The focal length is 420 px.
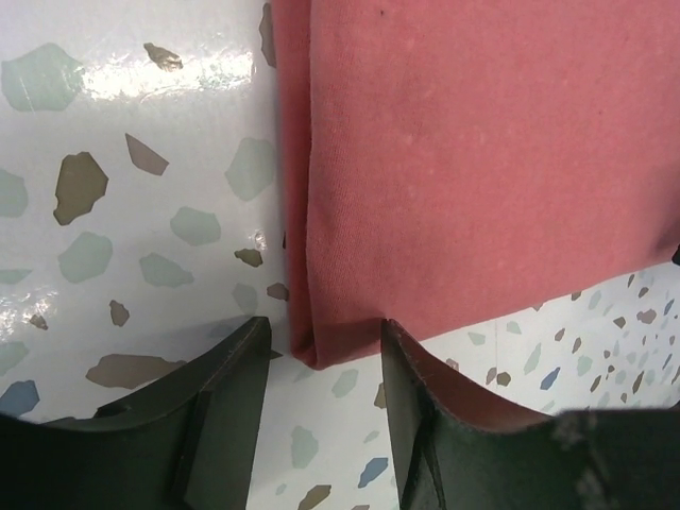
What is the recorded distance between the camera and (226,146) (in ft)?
0.429

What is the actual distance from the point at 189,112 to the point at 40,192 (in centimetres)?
4.6

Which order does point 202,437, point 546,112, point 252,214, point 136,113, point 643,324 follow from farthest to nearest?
point 643,324, point 546,112, point 252,214, point 136,113, point 202,437

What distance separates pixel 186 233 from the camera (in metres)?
0.131

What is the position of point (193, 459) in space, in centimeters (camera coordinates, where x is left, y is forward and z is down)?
(2.7, 7.2, 3.5)

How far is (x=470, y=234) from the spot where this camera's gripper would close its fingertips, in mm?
66

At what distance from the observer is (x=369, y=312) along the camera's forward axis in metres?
0.149

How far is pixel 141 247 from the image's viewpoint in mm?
125

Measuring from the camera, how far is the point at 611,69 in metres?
0.184

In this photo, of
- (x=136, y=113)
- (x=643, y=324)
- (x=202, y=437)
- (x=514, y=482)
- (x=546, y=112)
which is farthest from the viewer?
(x=643, y=324)

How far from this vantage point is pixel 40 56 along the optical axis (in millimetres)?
103

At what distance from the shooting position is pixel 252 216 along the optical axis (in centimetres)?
14.0

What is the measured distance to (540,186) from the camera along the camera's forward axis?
176 mm

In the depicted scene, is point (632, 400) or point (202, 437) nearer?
point (202, 437)

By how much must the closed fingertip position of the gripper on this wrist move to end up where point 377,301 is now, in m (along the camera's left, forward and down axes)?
(-0.019, 0.001, -0.009)

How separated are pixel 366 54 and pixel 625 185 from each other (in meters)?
0.167

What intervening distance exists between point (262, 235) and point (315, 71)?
0.185 ft

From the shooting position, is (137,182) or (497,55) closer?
(137,182)

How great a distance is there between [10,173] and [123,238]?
0.031 meters

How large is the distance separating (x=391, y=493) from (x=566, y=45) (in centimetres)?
22.1

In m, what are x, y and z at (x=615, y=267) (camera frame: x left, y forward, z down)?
(-0.151, 0.230, 0.005)

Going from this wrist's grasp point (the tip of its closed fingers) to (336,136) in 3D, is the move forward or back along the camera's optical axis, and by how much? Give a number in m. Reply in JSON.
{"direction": "back", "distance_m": 0.028}

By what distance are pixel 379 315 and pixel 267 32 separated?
10.2 centimetres

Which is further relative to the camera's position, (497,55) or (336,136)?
(497,55)

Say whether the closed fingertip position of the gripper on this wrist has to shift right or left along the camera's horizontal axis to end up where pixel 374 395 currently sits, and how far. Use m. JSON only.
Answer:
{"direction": "right", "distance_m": 0.021}

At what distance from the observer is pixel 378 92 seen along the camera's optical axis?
0.405 feet

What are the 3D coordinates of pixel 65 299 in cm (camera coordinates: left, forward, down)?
(8.1, 11.8, 1.2)
